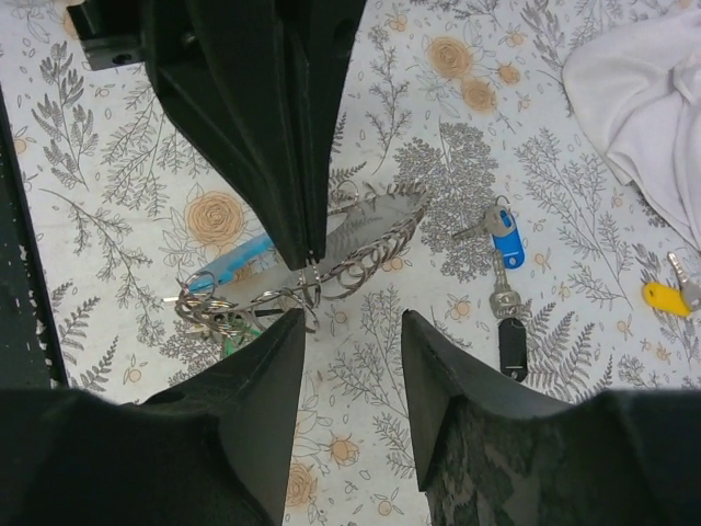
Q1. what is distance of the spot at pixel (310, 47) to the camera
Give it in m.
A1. 0.109 meters

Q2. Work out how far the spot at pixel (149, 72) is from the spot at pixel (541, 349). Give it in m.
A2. 0.310 meters

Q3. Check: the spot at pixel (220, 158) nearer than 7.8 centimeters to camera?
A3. No

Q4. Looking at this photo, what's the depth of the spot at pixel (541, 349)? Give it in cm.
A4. 32.8 centimeters

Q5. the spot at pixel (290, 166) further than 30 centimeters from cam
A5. No

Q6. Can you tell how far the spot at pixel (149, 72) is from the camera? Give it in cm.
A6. 13.5 centimeters

